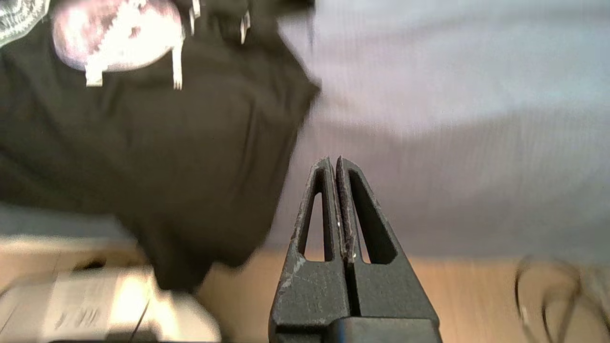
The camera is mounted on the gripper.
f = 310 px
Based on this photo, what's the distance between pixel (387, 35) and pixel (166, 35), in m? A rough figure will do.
approx 0.23 m
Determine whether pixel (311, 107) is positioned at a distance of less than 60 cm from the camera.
Yep
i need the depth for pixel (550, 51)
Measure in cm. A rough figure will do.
I'd say 31 cm.
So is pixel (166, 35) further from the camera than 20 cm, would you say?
Yep
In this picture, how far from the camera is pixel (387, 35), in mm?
That's 313 mm.
